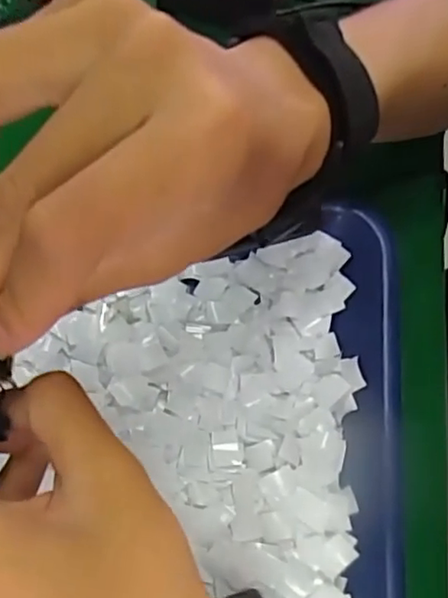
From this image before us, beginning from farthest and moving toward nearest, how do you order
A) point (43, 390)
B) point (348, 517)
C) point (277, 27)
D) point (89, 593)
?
point (348, 517)
point (277, 27)
point (43, 390)
point (89, 593)

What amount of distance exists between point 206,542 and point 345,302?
158 millimetres

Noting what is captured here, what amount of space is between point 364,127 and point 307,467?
7.03 inches

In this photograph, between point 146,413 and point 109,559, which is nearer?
point 109,559

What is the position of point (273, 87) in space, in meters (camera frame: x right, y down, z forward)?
(0.014, -0.064, 0.203)

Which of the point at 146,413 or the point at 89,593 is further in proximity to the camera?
the point at 146,413

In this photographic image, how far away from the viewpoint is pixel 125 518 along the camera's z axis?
15.3cm

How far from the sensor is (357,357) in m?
0.345

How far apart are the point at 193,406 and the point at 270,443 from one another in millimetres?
47

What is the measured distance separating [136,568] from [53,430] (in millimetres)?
46

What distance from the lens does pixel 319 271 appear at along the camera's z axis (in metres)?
0.374

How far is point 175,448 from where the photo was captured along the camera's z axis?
0.325 m

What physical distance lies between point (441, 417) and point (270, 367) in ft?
0.362

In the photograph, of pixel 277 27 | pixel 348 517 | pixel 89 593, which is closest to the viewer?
pixel 89 593

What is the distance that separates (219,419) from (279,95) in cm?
18.5

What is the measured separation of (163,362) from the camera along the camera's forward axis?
0.339 meters

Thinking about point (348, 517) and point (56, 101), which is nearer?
point (56, 101)

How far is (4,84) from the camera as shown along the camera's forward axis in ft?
0.481

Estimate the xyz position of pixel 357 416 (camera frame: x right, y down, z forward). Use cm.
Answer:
(7.2, 6.6, 33.4)

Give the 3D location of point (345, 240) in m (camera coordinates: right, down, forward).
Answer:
(0.069, -0.031, 0.371)

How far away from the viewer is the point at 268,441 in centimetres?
33.0

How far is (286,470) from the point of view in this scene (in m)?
0.320

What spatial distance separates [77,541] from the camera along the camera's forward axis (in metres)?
0.144
